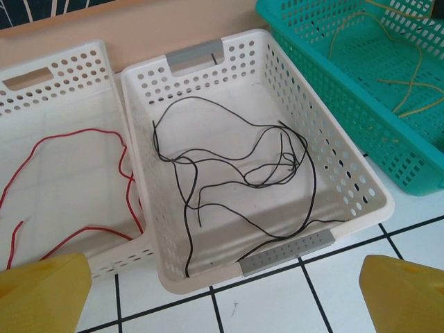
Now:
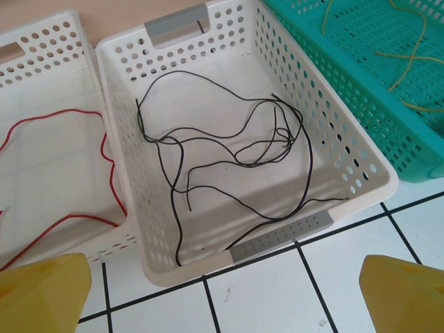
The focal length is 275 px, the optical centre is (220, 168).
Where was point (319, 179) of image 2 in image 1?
[322, 201]
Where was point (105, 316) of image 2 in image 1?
[116, 325]
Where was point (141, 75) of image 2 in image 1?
[159, 100]
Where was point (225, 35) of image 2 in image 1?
[237, 66]
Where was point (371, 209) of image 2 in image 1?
[371, 231]
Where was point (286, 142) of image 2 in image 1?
[291, 166]
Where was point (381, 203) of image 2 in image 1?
[379, 224]
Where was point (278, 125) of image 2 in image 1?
[284, 150]
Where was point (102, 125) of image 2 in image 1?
[120, 144]
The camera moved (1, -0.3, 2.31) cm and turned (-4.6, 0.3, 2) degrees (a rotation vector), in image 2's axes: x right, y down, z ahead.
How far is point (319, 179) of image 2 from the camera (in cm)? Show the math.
Same point in image 1: (322, 201)
Lens distortion: small
Without the rotation = (322, 201) rotated by (4.6, -0.3, -2) degrees = (320, 175)
Parallax in y = 175 - 179 = -4 px, too small to triangulate
Depth ≈ 30.1 cm
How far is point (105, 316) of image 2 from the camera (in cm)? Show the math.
Same point in image 1: (116, 325)
Lens distortion: small
Without the rotation = (116, 325) rotated by (4.6, -0.3, -2) degrees = (124, 301)
Parallax in x = 124 - 105 = 19 px
Pixels from centre = 124 - 220 = -96 px
Depth = (focal length * move right - pixels from centre * move ahead) / parallax = (275 * 1 - (-96) * 2.31) / 19 = (275 - (-221.76)) / 19 = 496.76 / 19 = 26.1 cm
